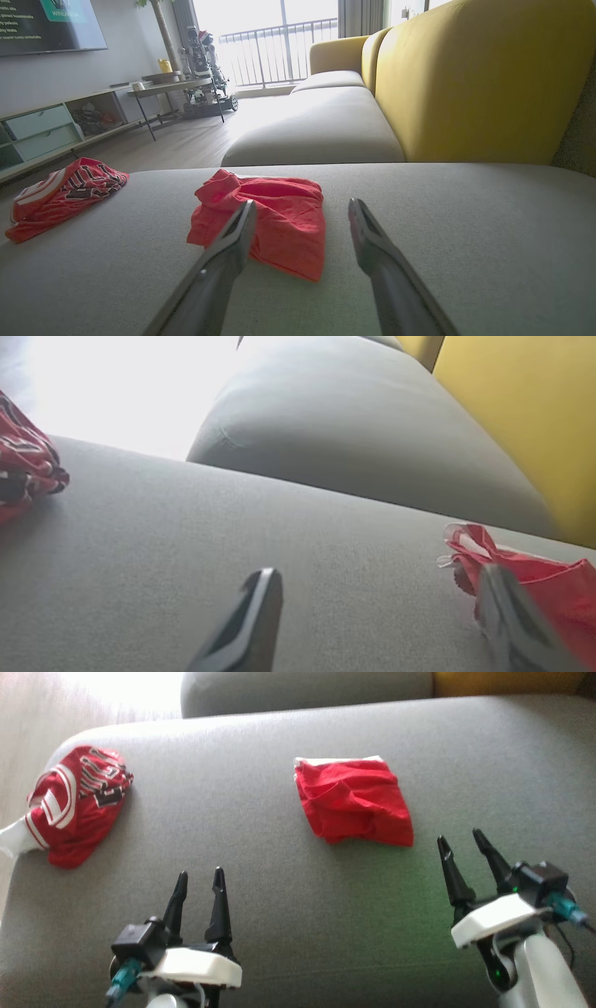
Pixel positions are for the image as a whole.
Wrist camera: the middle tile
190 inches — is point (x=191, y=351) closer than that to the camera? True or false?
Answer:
True.
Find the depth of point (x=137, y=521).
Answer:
That's 15.2 inches.
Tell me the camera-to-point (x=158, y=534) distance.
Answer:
14.8 inches from the camera.
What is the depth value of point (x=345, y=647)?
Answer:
12.2 inches, roughly.
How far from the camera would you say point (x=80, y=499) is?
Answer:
Estimated at 15.6 inches.
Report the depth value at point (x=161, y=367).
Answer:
Point (x=161, y=367) sits about 75.7 inches away.
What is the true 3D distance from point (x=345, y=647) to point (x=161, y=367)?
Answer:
Close to 70.8 inches.
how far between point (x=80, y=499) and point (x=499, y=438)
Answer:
~32.8 inches
